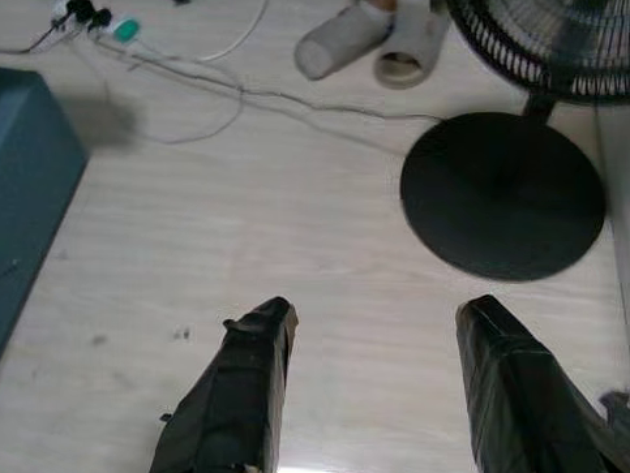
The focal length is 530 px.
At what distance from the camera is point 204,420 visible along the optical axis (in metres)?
0.067

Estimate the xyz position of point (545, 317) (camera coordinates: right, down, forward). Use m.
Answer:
(0.347, 0.121, 0.772)

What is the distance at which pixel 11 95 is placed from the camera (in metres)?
0.762

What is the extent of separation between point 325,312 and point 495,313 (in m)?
0.714

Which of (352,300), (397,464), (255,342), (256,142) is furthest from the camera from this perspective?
(256,142)

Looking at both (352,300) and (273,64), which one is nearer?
(352,300)

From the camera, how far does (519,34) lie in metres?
0.563

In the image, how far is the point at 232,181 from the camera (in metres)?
0.925

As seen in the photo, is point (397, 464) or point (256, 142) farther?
point (256, 142)

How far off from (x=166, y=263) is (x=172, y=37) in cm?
53.4

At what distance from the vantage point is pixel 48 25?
1.151 m

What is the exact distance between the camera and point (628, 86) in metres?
0.538

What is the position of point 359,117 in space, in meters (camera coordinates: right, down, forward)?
(0.084, -0.221, 0.981)

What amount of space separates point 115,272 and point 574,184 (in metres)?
0.764

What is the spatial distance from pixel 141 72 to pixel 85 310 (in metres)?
0.510

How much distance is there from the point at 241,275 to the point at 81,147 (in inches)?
14.79

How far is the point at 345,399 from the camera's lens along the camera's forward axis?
0.724 meters

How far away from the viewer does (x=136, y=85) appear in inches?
41.31

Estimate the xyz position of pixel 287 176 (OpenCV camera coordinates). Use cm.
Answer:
(-4.6, -10.5, 92.3)

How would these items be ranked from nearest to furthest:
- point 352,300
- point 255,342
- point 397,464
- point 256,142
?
point 255,342
point 397,464
point 352,300
point 256,142

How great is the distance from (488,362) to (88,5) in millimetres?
1252

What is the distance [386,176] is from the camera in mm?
913
